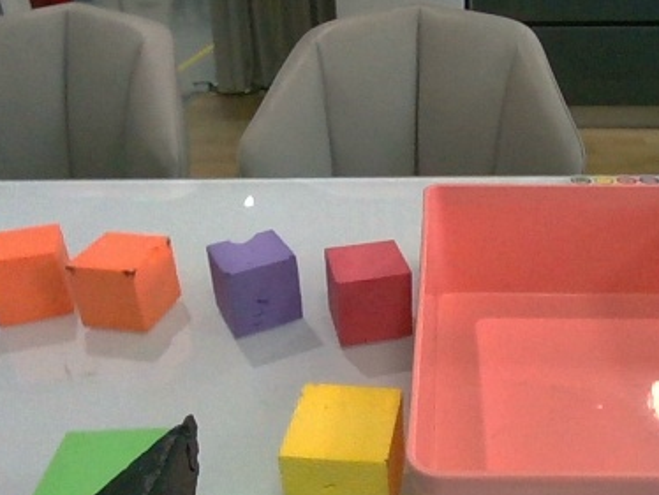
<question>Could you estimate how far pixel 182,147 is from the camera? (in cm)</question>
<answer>I'd estimate 104.6 centimetres.</answer>
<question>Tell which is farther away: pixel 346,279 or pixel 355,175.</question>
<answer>Pixel 355,175, by depth.</answer>
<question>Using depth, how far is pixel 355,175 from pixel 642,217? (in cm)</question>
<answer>Roughly 57.4 centimetres in a straight line.</answer>
